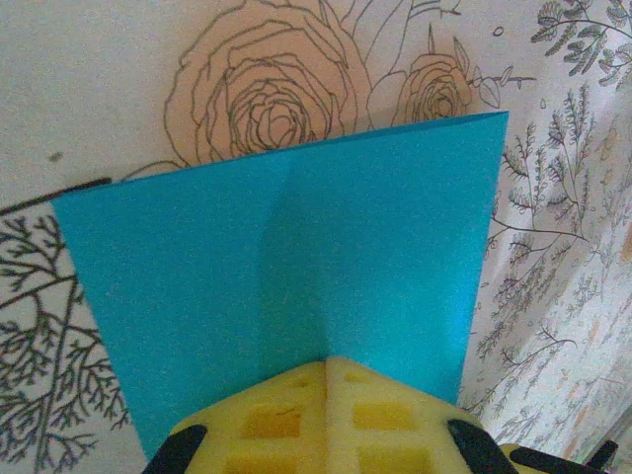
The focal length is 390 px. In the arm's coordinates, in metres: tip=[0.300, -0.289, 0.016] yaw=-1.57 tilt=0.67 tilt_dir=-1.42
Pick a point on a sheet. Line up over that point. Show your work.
Sheet: pixel (296, 296)
Spot straight below the gripper: (323, 375)
Gap right in the picture ≈ -0.008 m
Gap up in the picture ≈ 0.026 m
Picture right, in the arm's axes = (cos(yaw), sin(yaw)) = (cos(-1.57), sin(-1.57)) = (0.001, -1.000)
Picture up, in the arm's axes = (-sin(yaw), cos(yaw)) = (1.000, 0.001)
Move = gap right × picture right + gap up × picture up = -0.008 × (0.001, -1.000) + 0.026 × (1.000, 0.001) = (0.026, 0.008) m
Goal = tip + move = (0.300, -0.289) + (0.026, 0.008) = (0.326, -0.281) m
Length of the move = √(0.026² + 0.008²) = 0.027 m
Lined up before moving (within 0.02 m)? 0.027 ≥ 0.02, so no
